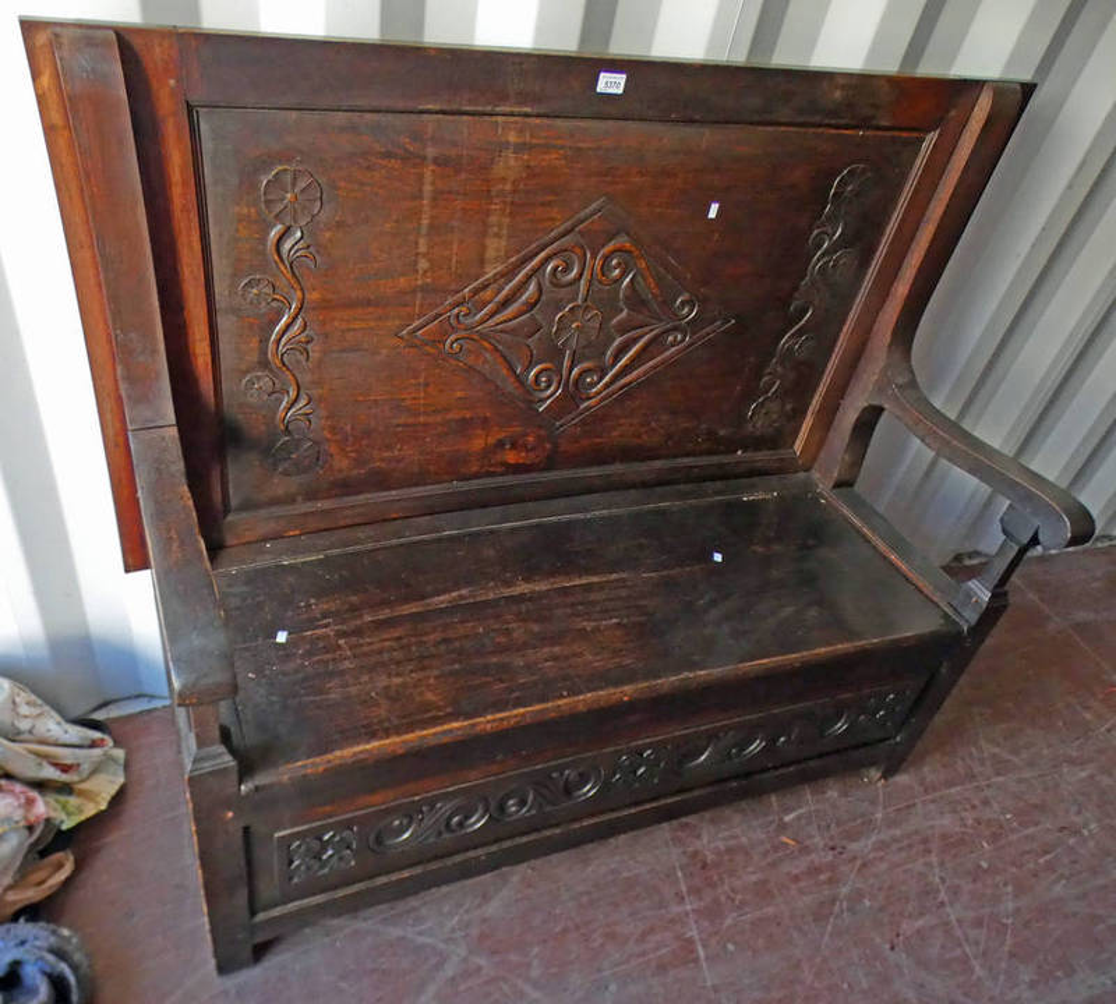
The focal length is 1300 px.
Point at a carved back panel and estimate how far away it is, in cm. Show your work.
Position in the image: (509, 267)
Opposite edges: (161, 287), (914, 232)
Size in pixels = sqrt((914 - 161)^2 + (287 - 232)^2) = 755 px
Real size ≈ 98.5 cm
Distance from the camera = focal length * real size / size in pixels = 1300 * 98.5 / 755 = 169.6 cm
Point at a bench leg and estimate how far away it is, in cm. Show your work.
Position in the image: (221, 855)
Opposite edges: (207, 749), (235, 969)
Size in pixels = sqrt((235 - 207)^2 + (969 - 749)^2) = 222 px
Real size ≈ 26.1 cm
Distance from the camera = focal length * real size / size in pixels = 1300 * 26.1 / 222 = 152.8 cm
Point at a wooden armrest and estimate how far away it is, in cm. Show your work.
Position in the image: (182, 573)
Opposite edges: (151, 428), (209, 702)
Size in pixels = sqrt((209 - 151)^2 + (702 - 428)^2) = 280 px
Real size ≈ 30.6 cm
Distance from the camera = focal length * real size / size in pixels = 1300 * 30.6 / 280 = 142.1 cm
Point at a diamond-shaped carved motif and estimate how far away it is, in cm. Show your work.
Position in the image: (572, 317)
Opposite edges: (399, 336), (728, 317)
Size in pixels = sqrt((728 - 399)^2 + (336 - 317)^2) = 330 px
Real size ≈ 44.8 cm
Distance from the camera = focal length * real size / size in pixels = 1300 * 44.8 / 330 = 176.5 cm
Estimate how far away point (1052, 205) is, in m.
2.16
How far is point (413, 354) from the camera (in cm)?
170.7
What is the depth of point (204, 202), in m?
1.50
